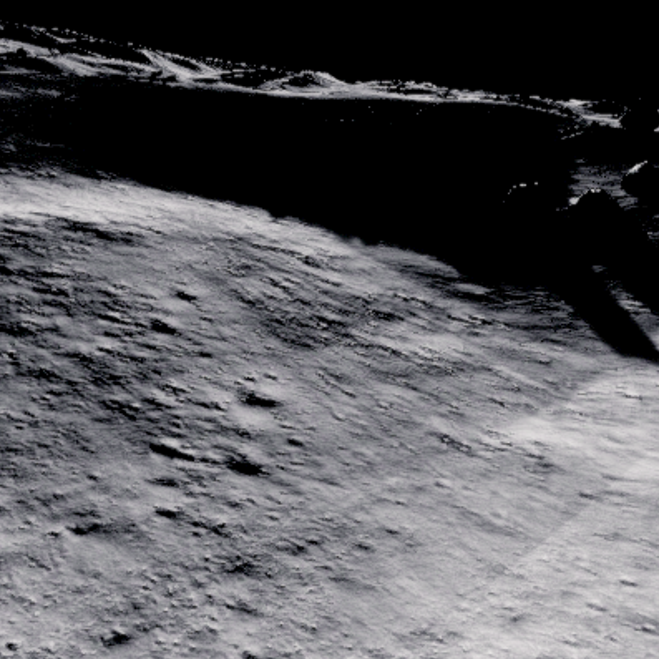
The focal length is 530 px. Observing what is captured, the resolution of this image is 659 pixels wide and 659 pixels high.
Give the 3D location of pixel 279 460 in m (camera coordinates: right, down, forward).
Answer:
(-1.44, 3.64, 15.09)

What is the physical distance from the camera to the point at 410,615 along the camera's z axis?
11312 millimetres

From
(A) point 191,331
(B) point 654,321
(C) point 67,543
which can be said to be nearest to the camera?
(C) point 67,543

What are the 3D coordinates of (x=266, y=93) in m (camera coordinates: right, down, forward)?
(-8.27, -30.58, 66.68)

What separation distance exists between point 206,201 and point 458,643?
34513 mm

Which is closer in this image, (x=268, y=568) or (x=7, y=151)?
(x=268, y=568)

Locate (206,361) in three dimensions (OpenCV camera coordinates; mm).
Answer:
(-4437, 1094, 18877)

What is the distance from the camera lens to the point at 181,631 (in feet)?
33.2

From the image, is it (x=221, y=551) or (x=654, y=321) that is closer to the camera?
(x=221, y=551)

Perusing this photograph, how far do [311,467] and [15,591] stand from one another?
7452 mm

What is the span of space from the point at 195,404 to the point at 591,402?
14683 millimetres

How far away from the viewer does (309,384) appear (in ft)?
61.6

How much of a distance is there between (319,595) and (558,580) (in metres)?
5.44

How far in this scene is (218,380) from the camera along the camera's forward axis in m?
18.0

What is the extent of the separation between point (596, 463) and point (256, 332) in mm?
12526

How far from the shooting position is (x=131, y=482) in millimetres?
13324

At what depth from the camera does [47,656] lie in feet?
30.4

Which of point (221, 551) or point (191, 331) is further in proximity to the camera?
point (191, 331)

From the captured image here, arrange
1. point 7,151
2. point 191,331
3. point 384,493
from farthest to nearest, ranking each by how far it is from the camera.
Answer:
point 7,151 → point 191,331 → point 384,493

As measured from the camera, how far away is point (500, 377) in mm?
21758

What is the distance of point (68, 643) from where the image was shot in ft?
31.3

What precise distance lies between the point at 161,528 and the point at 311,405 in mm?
6623

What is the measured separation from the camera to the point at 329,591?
1150 cm
